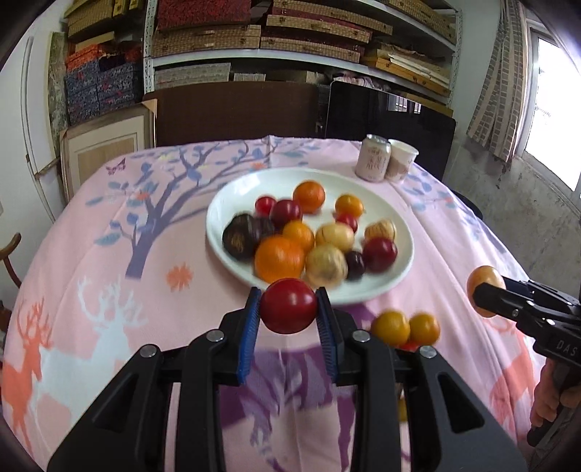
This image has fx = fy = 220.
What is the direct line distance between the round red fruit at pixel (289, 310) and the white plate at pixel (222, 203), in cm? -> 20.3 centimeters.
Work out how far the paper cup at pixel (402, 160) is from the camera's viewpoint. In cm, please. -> 40.8 centimeters.
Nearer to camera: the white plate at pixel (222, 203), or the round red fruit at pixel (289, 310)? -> The round red fruit.
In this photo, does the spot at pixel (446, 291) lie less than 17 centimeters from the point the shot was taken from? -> No.
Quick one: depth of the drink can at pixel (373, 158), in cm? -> 40.5 centimeters.
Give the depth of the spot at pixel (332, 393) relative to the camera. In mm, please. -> 149 millimeters.
